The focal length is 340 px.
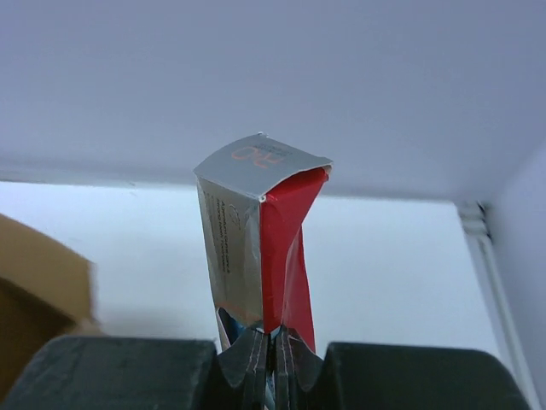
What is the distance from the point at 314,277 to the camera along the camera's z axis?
475 mm

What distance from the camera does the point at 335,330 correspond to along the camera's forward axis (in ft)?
1.467

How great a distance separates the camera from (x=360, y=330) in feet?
1.467

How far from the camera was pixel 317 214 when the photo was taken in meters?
0.509

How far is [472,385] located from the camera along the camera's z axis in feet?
0.116
